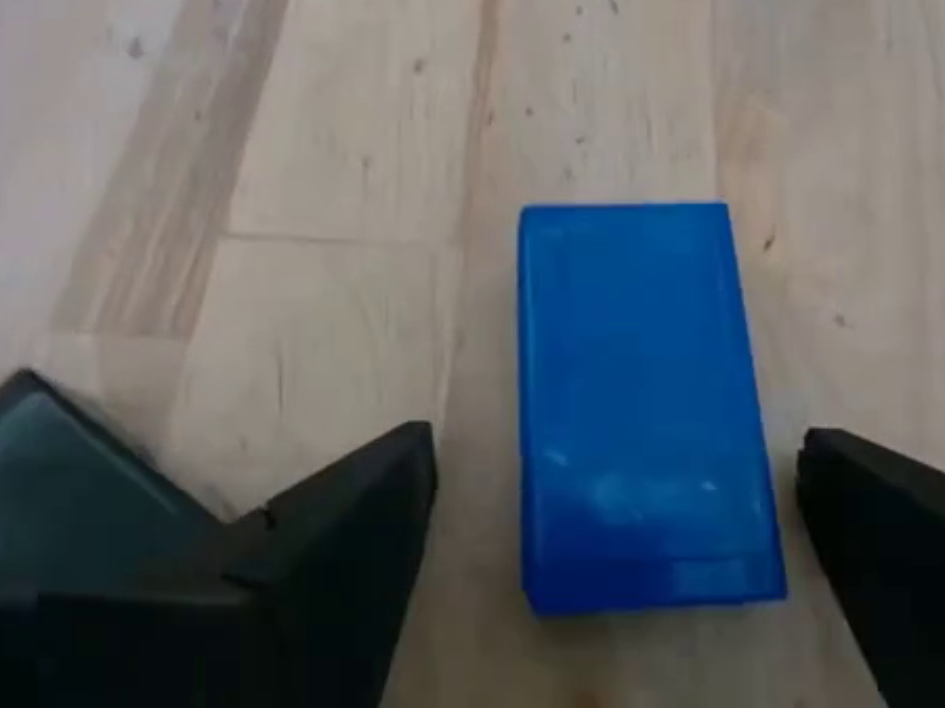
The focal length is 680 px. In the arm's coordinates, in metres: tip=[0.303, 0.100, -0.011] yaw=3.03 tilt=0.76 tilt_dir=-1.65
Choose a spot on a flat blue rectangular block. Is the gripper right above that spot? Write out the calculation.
Flat blue rectangular block: at (645, 398)
Spot straight below the gripper: (610, 446)
Error right in the image: about 0.005 m
Error up in the image: about 0.004 m
Image right, in the arm's axes = (cos(yaw), sin(yaw)) = (cos(3.03), sin(3.03)) = (-0.994, 0.111)
Image up, in the arm's axes = (-sin(yaw), cos(yaw)) = (-0.111, -0.994)
Move = error right * image right + error up * image up = 0.005 * (-0.994, 0.111) + 0.004 * (-0.111, -0.994) = (-0.005, -0.003) m
Target = tip + move = (0.303, 0.100) + (-0.005, -0.003) = (0.298, 0.097) m
Distance to move = sqrt((-0.005)^2 + (-0.003)^2) = 0.006 m
Lined up (within 0.02 m)? 0.006 < 0.02, so yes
